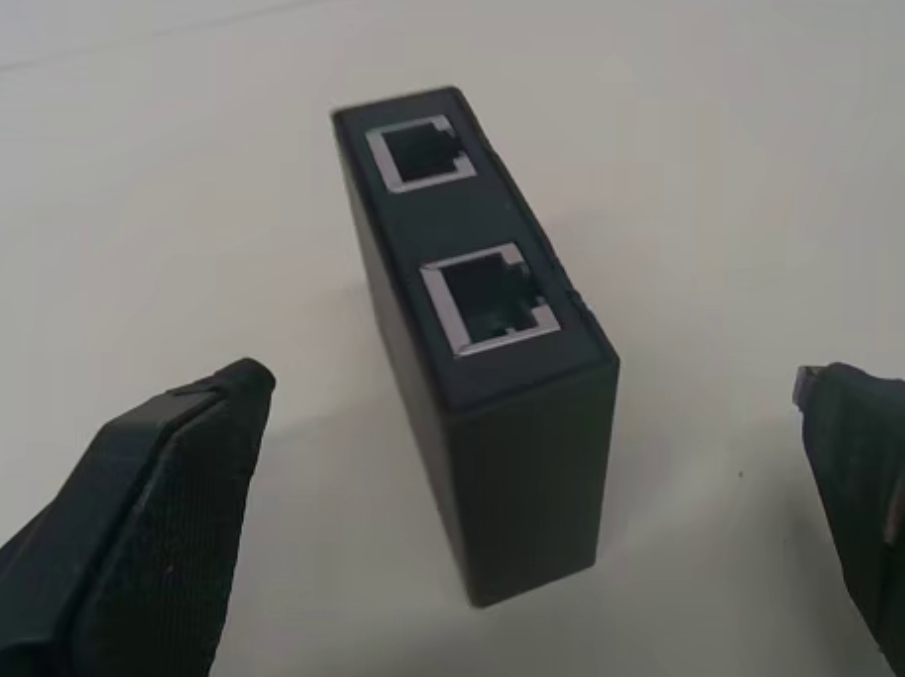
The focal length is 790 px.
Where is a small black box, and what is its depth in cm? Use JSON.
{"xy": [505, 369], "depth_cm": 8.0}
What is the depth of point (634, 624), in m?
0.10
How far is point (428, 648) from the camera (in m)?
0.10
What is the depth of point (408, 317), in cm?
8.6
